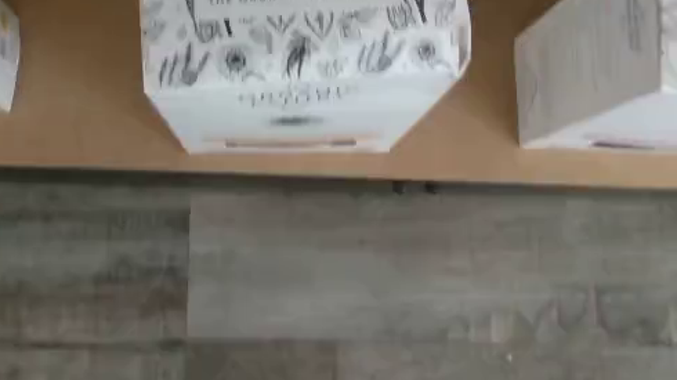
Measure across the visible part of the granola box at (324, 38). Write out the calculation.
Physical span ≈ 12.3 cm
Edge pixels: (142, 41), (470, 37)
Span in the image = √((470 - 142)² + (41 - 37)²) = 328 px
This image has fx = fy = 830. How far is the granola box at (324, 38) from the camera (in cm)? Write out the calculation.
Depth = focal length · physical span / span in the image = 830 · 12.3 / 328 = 31.1 cm
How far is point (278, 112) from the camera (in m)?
0.359
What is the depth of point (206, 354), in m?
0.538
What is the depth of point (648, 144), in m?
0.431
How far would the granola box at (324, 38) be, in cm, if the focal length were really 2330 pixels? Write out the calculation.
Depth = focal length · physical span / span in the image = 2330 · 12.3 / 328 = 87.4 cm
